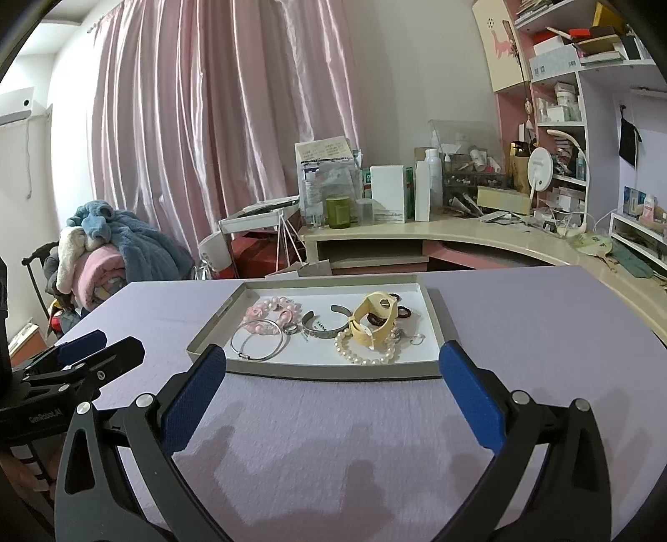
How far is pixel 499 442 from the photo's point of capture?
51mm

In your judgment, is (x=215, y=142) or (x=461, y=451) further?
(x=215, y=142)

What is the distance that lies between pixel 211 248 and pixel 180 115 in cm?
77.7

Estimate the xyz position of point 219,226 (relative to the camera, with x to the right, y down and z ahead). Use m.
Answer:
(-0.357, -0.140, 0.752)

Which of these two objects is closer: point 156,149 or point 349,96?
point 349,96

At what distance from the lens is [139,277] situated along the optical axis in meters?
0.861

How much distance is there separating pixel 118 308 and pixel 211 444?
0.486m

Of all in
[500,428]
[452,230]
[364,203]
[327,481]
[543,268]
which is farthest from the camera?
[364,203]

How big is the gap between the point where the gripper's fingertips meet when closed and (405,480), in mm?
135

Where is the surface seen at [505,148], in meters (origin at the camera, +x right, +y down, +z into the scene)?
(0.817, -0.583, 0.917)

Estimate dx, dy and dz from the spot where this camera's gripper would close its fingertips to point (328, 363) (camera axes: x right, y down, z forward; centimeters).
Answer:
(-0.6, 6.7, 14.7)

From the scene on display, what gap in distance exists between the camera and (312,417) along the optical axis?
212mm

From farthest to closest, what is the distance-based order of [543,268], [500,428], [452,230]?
[452,230]
[543,268]
[500,428]

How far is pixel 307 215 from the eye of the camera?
808mm

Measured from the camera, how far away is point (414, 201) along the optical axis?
83.9cm

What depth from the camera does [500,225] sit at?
0.718 meters

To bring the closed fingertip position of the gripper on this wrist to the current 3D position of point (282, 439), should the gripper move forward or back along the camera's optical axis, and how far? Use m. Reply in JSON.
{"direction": "forward", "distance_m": 0.061}

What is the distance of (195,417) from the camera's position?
7.2 centimetres

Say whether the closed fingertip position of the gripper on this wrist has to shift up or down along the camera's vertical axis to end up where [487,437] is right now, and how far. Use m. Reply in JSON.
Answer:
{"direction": "down", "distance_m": 0.017}

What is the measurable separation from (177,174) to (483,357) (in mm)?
1362

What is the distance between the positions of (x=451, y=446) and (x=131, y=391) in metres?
0.370

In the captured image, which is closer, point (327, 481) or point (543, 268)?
point (327, 481)

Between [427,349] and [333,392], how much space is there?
119 millimetres

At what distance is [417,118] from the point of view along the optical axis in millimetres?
951

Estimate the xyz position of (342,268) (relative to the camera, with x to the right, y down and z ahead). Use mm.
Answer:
(31, -9, 809)

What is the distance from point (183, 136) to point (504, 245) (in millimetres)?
1351

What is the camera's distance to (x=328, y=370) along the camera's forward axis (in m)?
0.241
